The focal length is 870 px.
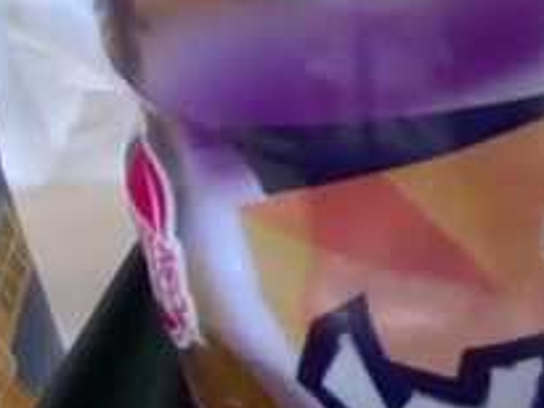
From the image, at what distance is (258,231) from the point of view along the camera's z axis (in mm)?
68

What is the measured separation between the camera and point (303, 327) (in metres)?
0.069

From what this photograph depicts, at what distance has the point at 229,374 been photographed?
0.079 metres

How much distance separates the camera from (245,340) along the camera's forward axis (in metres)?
0.075

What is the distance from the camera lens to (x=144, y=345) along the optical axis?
3.80 inches

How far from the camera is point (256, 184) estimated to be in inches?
2.60

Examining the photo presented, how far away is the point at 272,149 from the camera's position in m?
0.063

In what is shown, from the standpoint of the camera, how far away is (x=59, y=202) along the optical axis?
0.877 feet

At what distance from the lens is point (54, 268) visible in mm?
257
